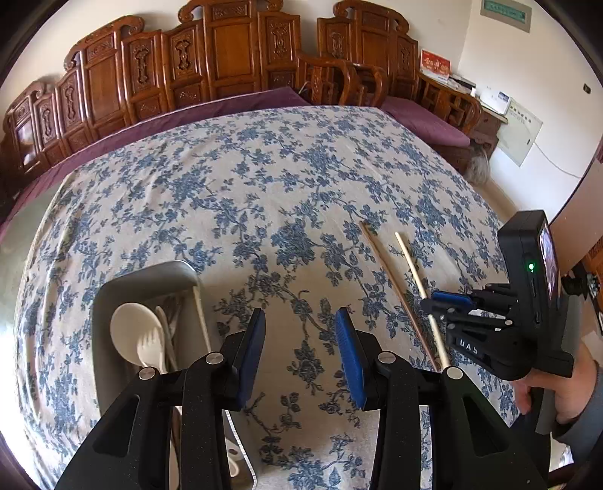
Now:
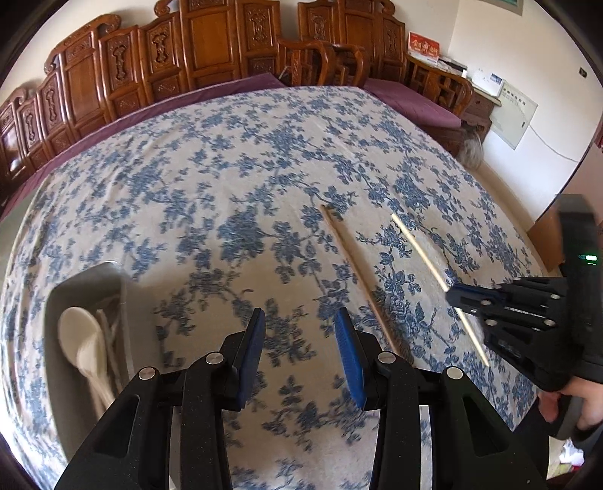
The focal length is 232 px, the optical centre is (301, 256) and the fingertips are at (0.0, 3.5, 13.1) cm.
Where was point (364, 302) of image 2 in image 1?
[398, 302]
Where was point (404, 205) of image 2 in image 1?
[425, 223]
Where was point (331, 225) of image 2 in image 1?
[368, 239]
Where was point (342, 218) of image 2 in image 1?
[376, 233]
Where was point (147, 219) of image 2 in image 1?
[196, 223]
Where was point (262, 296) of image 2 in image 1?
[316, 296]
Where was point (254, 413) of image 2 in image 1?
[313, 396]
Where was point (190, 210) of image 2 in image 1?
[241, 219]
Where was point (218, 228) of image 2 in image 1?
[271, 237]
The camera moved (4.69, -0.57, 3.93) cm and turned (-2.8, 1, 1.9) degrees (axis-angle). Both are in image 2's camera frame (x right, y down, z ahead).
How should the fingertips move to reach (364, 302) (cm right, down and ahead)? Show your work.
In image 1: (398, 302)
Lens distortion: too large to triangulate
Depth ≈ 20.0 cm
Right of the camera ≈ 5.6 cm
Down from the camera ≈ 4.1 cm
Offset = (right, down, depth) − fingertips = (5.6, 4.1, 20.0) − (0.0, 3.5, 13.1) = (5.6, 0.6, 6.9) cm
Between the fingers? no
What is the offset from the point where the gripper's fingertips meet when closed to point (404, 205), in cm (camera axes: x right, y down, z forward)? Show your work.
In image 1: (425, 223)
Lens distortion: too large to triangulate
Depth ≈ 27.0 cm
Right of the camera ≈ 13.1 cm
Down from the camera ≈ -6.5 cm
Offset = (right, down, depth) − fingertips = (13.1, -6.5, 27.0) − (0.0, 3.5, 13.1) = (13.1, -10.0, 13.9) cm
Between the fingers? no
